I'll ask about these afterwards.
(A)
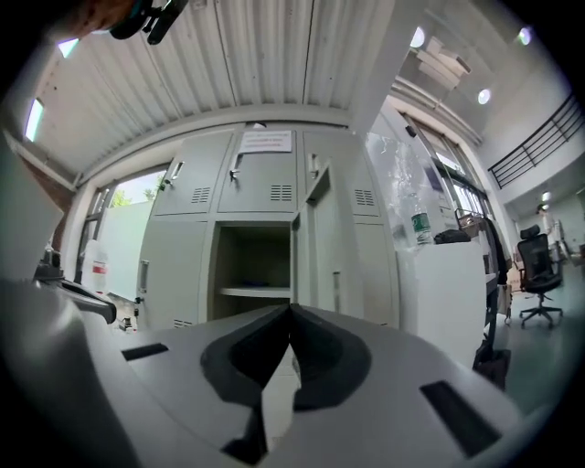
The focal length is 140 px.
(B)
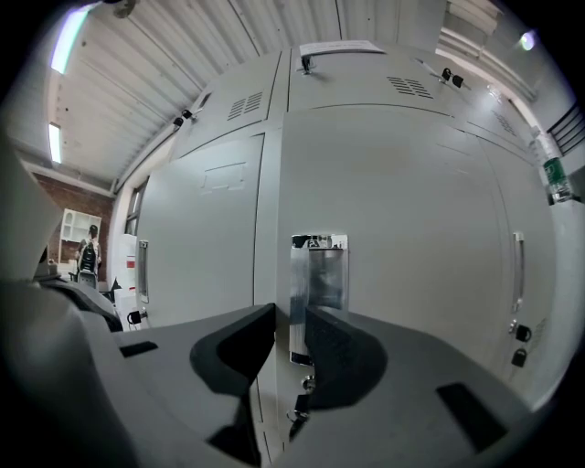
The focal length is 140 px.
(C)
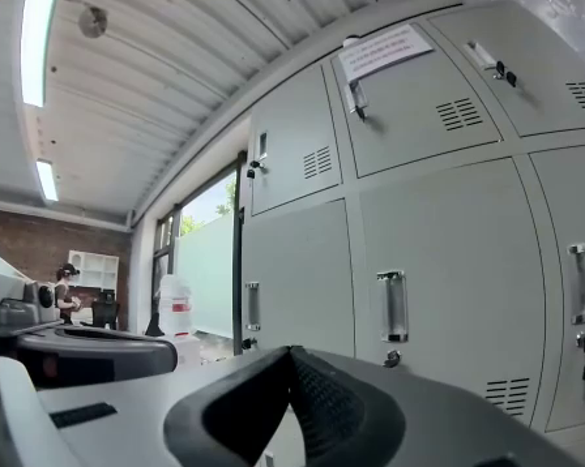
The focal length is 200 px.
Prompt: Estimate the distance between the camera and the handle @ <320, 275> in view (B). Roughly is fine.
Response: 0.12 meters

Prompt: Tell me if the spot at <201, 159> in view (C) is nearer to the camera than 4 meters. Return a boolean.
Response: true

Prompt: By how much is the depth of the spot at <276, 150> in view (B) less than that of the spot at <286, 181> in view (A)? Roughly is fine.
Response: 0.31 meters

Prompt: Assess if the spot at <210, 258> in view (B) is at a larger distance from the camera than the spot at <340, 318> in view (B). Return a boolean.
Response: true

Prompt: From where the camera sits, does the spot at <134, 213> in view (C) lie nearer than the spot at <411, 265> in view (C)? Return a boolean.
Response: false

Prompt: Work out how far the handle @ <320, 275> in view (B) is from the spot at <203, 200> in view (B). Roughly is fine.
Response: 0.17 meters

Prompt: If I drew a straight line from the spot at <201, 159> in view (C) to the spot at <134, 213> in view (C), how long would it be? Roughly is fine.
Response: 2.71 meters

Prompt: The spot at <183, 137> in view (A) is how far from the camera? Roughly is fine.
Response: 1.13 meters

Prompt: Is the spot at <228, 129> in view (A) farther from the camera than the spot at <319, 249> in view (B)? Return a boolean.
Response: true

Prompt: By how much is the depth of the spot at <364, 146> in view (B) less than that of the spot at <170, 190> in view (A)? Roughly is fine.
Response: 0.32 meters

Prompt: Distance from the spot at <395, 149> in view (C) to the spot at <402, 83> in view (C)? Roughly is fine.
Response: 0.17 meters

